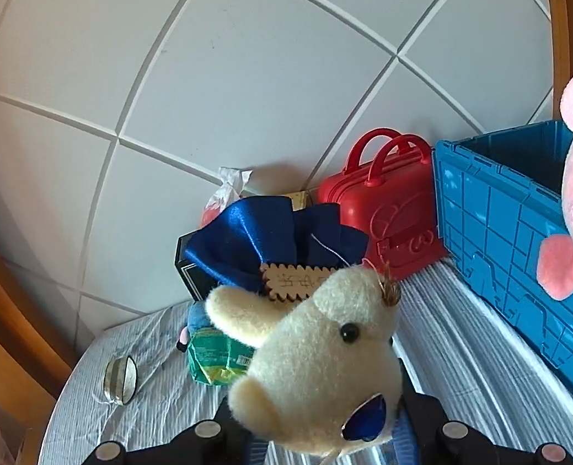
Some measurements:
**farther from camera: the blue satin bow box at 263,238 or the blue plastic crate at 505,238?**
the blue plastic crate

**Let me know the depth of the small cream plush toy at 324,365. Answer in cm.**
8.0 cm

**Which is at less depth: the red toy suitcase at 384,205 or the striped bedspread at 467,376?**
the striped bedspread

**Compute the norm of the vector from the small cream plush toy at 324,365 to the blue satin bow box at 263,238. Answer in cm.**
5.4 cm

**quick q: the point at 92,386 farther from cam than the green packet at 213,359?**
yep

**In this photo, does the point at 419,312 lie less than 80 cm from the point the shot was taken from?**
yep

